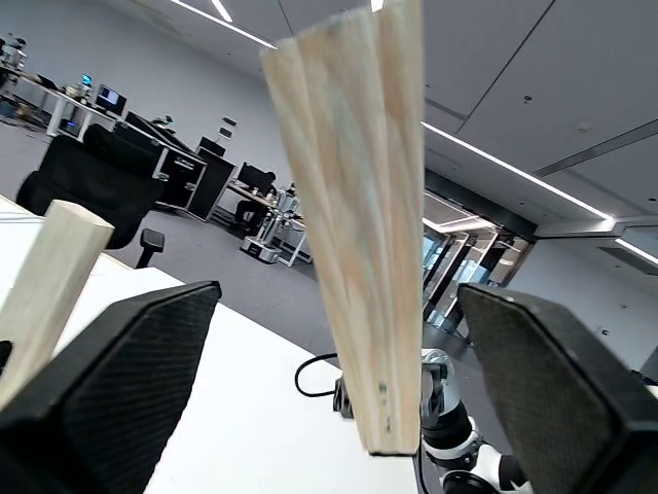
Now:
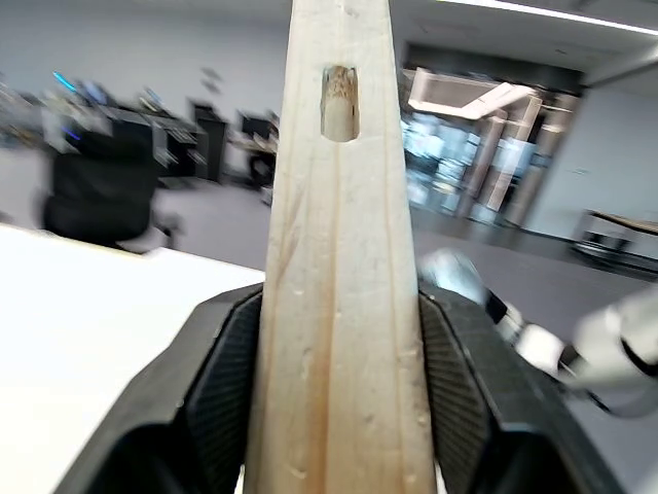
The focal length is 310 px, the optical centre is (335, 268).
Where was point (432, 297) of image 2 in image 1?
moved
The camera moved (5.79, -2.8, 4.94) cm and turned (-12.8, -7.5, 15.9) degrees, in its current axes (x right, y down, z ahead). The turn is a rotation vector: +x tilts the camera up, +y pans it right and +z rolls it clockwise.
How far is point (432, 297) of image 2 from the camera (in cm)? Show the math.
Same point in image 1: it moved, so can't triangulate
Estimated depth ≈ 7.3 cm
